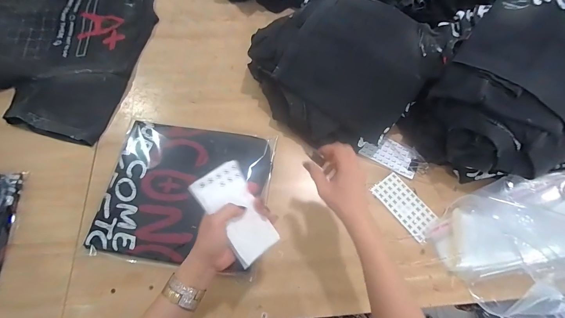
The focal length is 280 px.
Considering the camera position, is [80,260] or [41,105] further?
[41,105]

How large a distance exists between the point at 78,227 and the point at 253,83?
18.81 inches

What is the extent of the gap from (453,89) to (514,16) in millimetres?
184

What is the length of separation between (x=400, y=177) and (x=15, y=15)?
1045 mm

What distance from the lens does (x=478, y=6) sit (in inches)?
21.20

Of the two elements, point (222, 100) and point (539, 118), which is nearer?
point (539, 118)

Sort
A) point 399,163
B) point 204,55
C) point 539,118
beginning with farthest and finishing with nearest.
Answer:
point 204,55, point 399,163, point 539,118

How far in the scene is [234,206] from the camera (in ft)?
1.267

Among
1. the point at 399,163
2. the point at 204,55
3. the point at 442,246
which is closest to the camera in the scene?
the point at 442,246

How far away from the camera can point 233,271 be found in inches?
19.65

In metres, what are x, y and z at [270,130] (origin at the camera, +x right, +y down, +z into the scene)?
(-0.028, -0.066, 0.631)

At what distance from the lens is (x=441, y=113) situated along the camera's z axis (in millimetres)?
508

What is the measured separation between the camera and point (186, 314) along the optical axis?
1.165 ft

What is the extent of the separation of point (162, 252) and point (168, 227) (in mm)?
48

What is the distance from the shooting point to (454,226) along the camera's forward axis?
534mm

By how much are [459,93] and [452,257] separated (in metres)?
0.300

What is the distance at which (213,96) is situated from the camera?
66.5 cm

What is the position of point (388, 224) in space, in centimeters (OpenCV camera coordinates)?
(21.2, 13.1, 55.1)

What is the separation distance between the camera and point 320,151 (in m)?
0.447

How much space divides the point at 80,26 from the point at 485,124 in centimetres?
96.8

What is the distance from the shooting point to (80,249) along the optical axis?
0.509 metres

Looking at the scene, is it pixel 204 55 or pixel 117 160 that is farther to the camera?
pixel 204 55

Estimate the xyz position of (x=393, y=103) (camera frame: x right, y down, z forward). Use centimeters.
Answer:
(22.2, -11.0, 55.2)
